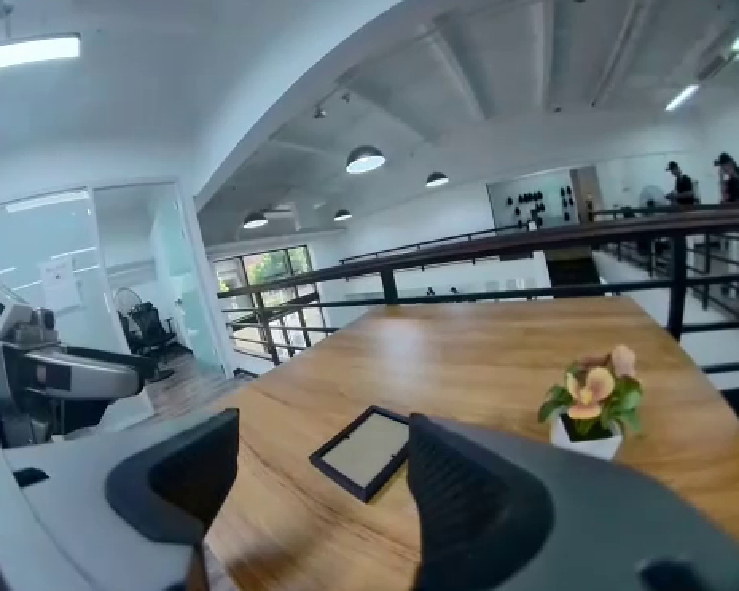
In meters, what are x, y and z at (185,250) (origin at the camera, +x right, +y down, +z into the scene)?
(-1.968, -0.500, 2.103)

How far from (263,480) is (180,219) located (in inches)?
108.18

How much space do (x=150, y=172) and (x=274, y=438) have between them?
9.246 ft

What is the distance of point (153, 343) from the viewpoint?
2.923 m

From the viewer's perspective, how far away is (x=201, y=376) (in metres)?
2.466

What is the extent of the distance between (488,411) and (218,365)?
281.0cm

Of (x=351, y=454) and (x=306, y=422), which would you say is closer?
(x=351, y=454)

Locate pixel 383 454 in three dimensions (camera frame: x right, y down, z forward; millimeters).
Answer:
(27, 223, 308)

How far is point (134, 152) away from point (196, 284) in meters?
1.584

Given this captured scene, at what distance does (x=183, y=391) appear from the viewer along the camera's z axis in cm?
210.1

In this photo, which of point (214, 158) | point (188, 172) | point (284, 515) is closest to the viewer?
point (284, 515)

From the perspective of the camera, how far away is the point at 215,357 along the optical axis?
2.333 m

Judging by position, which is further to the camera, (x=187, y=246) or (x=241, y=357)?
(x=241, y=357)

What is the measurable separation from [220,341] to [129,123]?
2.626 m

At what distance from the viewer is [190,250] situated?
2050mm

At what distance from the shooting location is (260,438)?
1.194 feet

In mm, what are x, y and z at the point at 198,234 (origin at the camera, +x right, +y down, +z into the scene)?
(-1803, -667, 2115)

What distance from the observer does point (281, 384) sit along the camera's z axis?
55.4cm

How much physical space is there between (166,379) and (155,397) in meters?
0.522

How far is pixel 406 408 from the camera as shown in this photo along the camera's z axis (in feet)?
1.350

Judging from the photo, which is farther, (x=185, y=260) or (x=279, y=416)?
(x=185, y=260)

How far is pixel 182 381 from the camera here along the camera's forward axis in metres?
2.347

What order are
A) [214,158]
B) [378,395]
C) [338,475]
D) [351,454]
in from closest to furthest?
[338,475] < [351,454] < [378,395] < [214,158]
